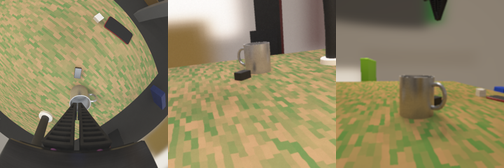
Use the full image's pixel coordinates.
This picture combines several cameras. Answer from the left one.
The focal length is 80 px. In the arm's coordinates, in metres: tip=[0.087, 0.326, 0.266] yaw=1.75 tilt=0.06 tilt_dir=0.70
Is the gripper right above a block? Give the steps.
Block: pixel (77, 72)
Going straight down, the gripper lands at: (76, 69)
Offset right in the image ~ 0.008 m
Offset up in the image ~ -0.017 m
Image right, in the arm's axes = (cos(yaw), sin(yaw)) = (cos(1.75), sin(1.75)) = (-0.178, 0.984)
Image up, in the arm's axes = (-sin(yaw), cos(yaw)) = (-0.984, -0.178)
Move = offset right * image right + offset up * image up = 0.008 * (-0.178, 0.984) + (-0.017) * (-0.984, -0.178) = (0.015, 0.011) m
New position = tip + move = (0.087, 0.326) + (0.015, 0.011) = (0.102, 0.337) m
Length of the move = sqrt(0.015**2 + 0.011**2) = 0.019 m
Lined up (within 0.02 m)? 0.019 < 0.02, so yes
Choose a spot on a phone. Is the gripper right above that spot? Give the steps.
Phone: pixel (118, 30)
Going straight down, the gripper lands at: (76, 69)
Offset right in the image ~ 0.188 m
Offset up in the image ~ 0.184 m
Image right, in the arm's axes = (cos(yaw), sin(yaw)) = (cos(1.75), sin(1.75)) = (-0.178, 0.984)
Image up, in the arm's axes = (-sin(yaw), cos(yaw)) = (-0.984, -0.178)
Move = offset right * image right + offset up * image up = 0.188 * (-0.178, 0.984) + 0.184 * (-0.984, -0.178) = (-0.215, 0.152) m
New position = tip + move = (0.087, 0.326) + (-0.215, 0.152) = (-0.128, 0.478) m
Length of the move = sqrt((-0.215)**2 + 0.152**2) = 0.263 m
Lined up (within 0.02 m)? 0.263 >= 0.02, so no
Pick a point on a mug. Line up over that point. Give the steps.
Mug: pixel (81, 92)
Going straight down, the gripper lands at: (76, 69)
Offset right in the image ~ 0.022 m
Offset up in the image ~ -0.083 m
Image right, in the arm's axes = (cos(yaw), sin(yaw)) = (cos(1.75), sin(1.75)) = (-0.178, 0.984)
Image up, in the arm's axes = (-sin(yaw), cos(yaw)) = (-0.984, -0.178)
Move = offset right * image right + offset up * image up = 0.022 * (-0.178, 0.984) + (-0.083) * (-0.984, -0.178) = (0.078, 0.036) m
New position = tip + move = (0.087, 0.326) + (0.078, 0.036) = (0.165, 0.362) m
Length of the move = sqrt(0.078**2 + 0.036**2) = 0.086 m
Lined up already (within 0.02 m)? 0.086 >= 0.02, so no
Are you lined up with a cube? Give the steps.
Cube: pixel (98, 18)
Going straight down, the gripper lands at: (76, 69)
Offset right in the image ~ 0.088 m
Offset up in the image ~ 0.219 m
Image right, in the arm's axes = (cos(yaw), sin(yaw)) = (cos(1.75), sin(1.75)) = (-0.178, 0.984)
Image up, in the arm's axes = (-sin(yaw), cos(yaw)) = (-0.984, -0.178)
Move = offset right * image right + offset up * image up = 0.088 * (-0.178, 0.984) + 0.219 * (-0.984, -0.178) = (-0.231, 0.048) m
New position = tip + move = (0.087, 0.326) + (-0.231, 0.048) = (-0.144, 0.374) m
Length of the move = sqrt((-0.231)**2 + 0.048**2) = 0.236 m
Lined up (within 0.02 m)? 0.236 >= 0.02, so no
